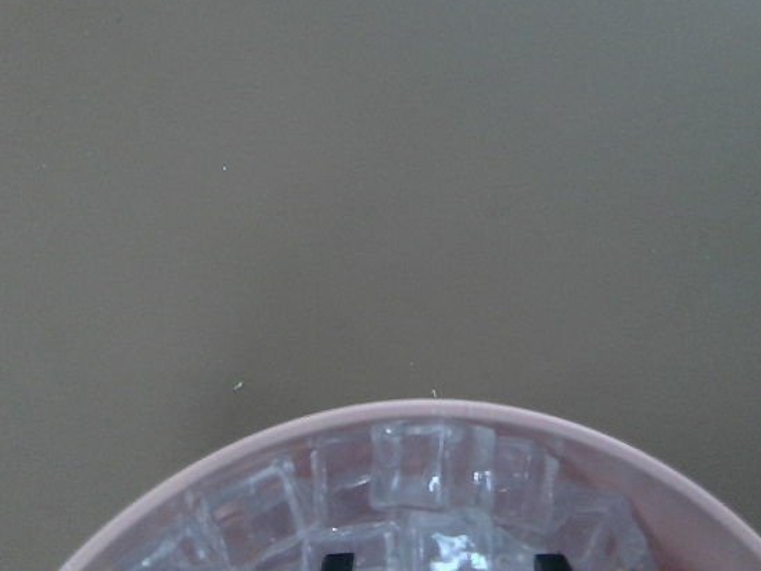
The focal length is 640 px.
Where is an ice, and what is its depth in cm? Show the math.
Pixel: (431, 466)
Edges: (373, 465), (491, 465)
Apparent size = 491 - 373 = 118 px
Actual size ≈ 2.9 cm
Depth = focal length · actual size / apparent size = 640 · 2.9 / 118 = 15.7 cm
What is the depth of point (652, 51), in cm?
25.5
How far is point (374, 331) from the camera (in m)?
0.233
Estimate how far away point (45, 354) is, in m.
0.226
